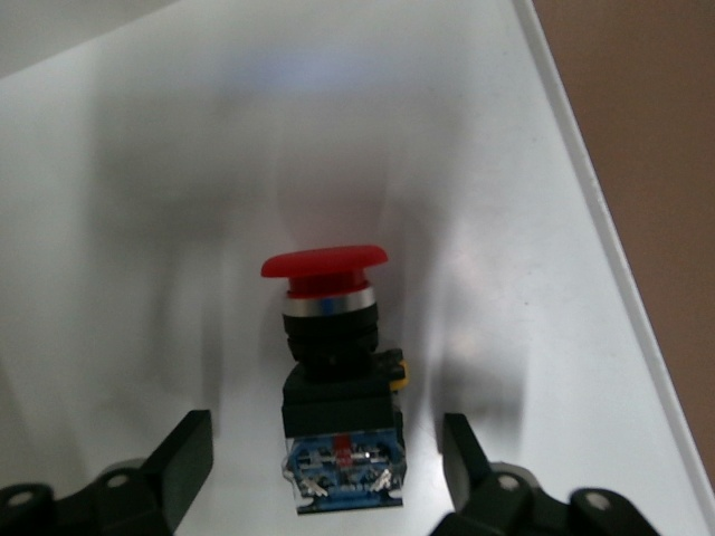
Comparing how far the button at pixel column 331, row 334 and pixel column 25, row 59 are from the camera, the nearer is the button at pixel column 331, row 334.
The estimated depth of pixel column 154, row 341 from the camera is 16.2 centimetres.
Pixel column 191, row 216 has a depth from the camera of 15.7 centimetres.
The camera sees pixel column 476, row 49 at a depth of 14.4 centimetres.
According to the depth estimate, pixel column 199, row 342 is 16.0 centimetres from the camera.
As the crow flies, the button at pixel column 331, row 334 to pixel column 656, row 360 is 11.1 centimetres.
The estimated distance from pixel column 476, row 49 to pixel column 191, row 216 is 11.5 centimetres.
